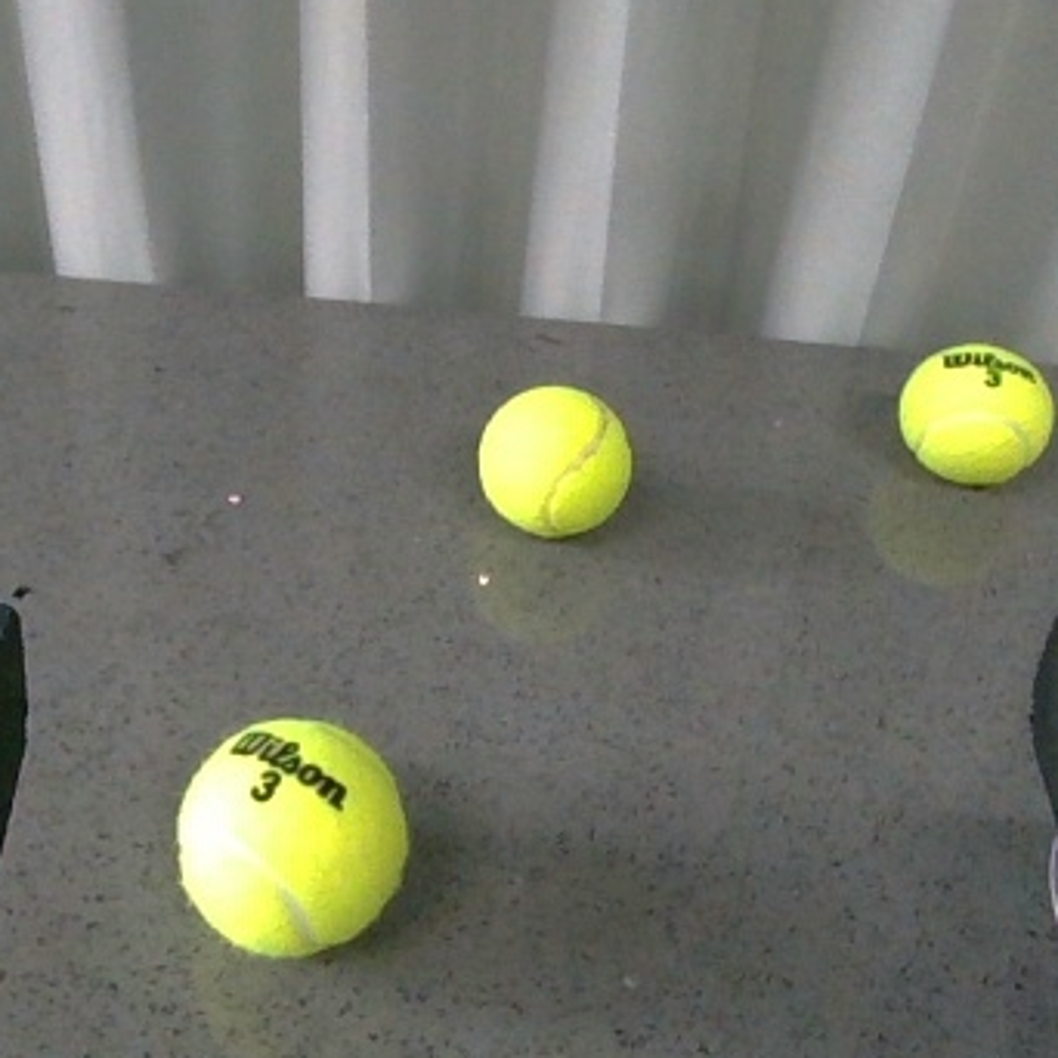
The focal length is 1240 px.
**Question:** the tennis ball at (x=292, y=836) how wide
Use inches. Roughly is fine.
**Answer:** Maybe 3 inches.

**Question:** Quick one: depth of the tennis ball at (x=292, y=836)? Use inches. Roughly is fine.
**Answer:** It's 14 inches away.

